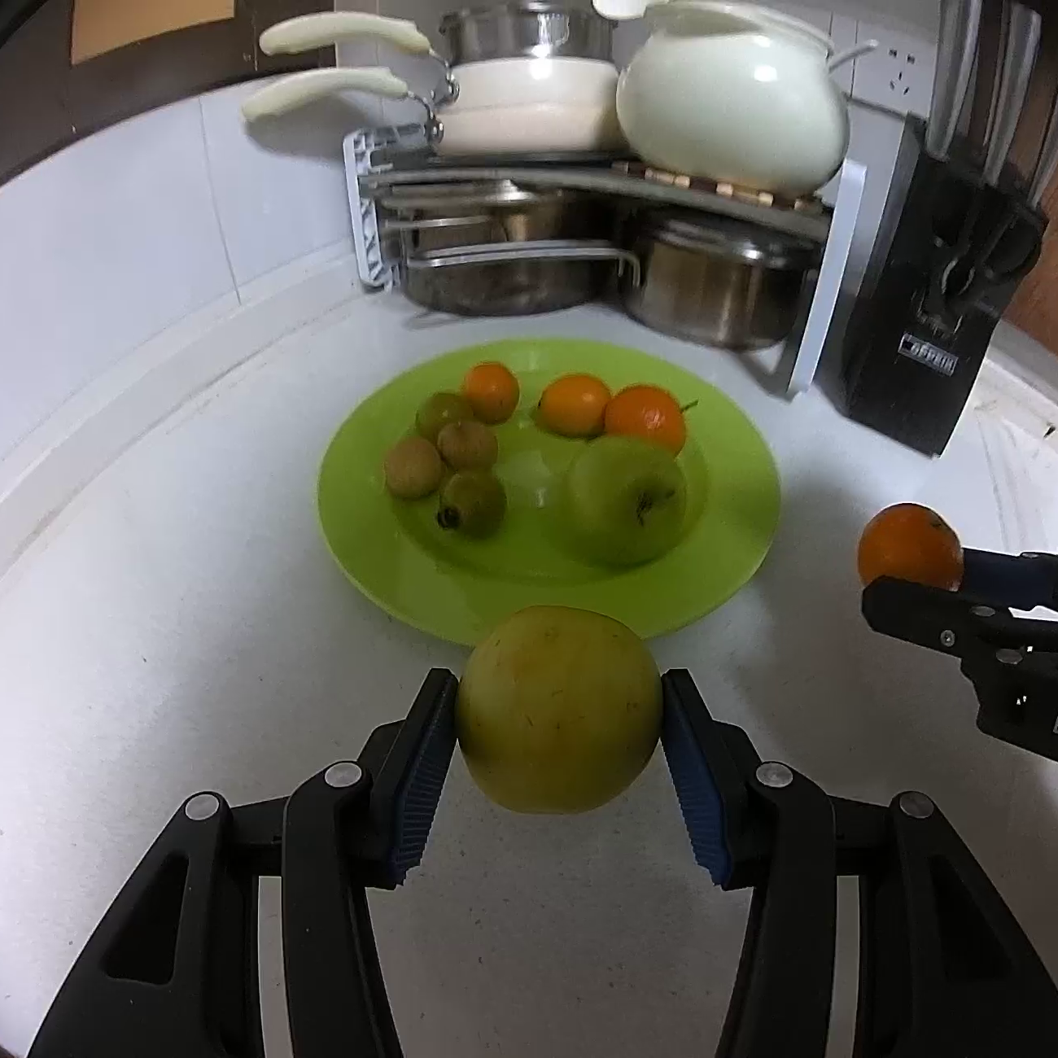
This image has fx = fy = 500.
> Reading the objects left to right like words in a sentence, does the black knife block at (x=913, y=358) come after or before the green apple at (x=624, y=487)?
After
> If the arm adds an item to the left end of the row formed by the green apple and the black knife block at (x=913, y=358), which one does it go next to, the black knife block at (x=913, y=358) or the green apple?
The green apple
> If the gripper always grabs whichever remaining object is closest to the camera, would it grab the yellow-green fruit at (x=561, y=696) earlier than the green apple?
Yes
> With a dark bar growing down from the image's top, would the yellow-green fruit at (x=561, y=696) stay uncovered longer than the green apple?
Yes
